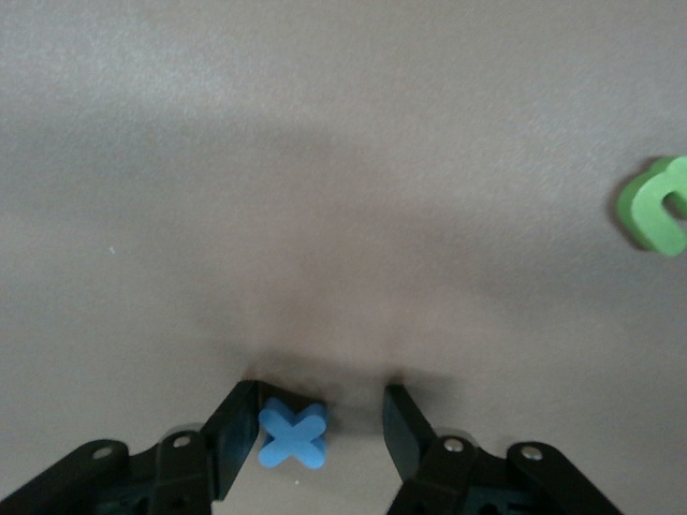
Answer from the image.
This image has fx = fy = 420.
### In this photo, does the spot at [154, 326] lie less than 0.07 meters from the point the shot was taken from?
Nope.

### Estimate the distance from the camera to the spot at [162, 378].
0.153 meters.

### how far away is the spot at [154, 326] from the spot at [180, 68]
0.088 meters.

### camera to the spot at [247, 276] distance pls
0.142 meters.

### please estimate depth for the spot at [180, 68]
0.129 meters.

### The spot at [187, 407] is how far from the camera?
0.155 meters.

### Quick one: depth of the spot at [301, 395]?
0.151 meters.

